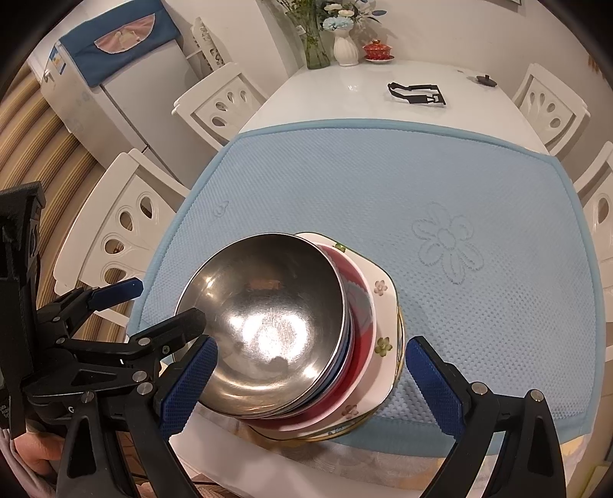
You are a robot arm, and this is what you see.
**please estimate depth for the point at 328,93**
474 millimeters

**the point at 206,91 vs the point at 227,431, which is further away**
The point at 206,91

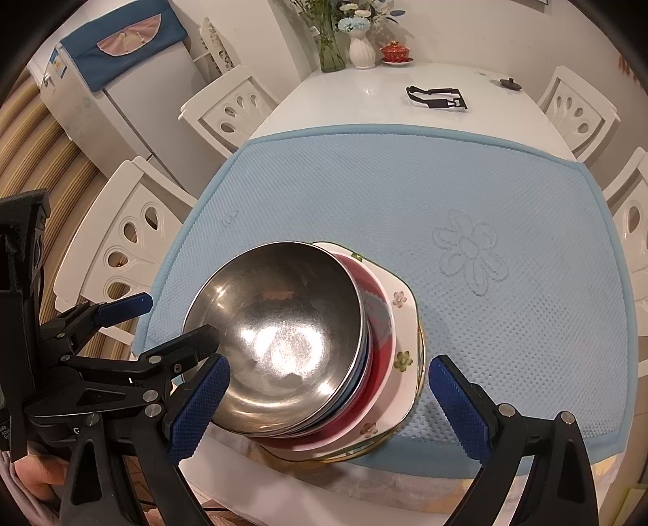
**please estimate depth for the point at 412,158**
302 millimeters

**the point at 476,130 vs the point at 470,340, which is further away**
The point at 476,130

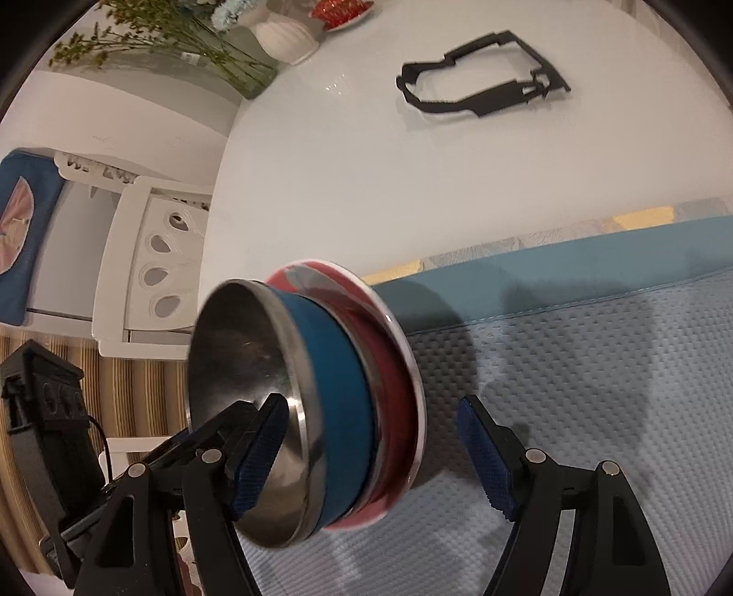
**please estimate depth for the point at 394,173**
190 millimeters

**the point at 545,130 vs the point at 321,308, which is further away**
The point at 545,130

